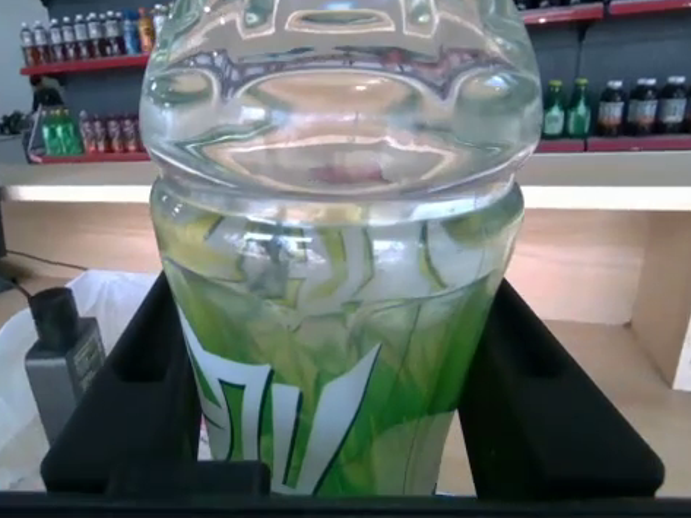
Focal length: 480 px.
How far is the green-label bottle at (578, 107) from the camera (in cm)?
158.1
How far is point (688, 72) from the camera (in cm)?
155.2
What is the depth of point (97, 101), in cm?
211.8
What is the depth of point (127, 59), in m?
1.912
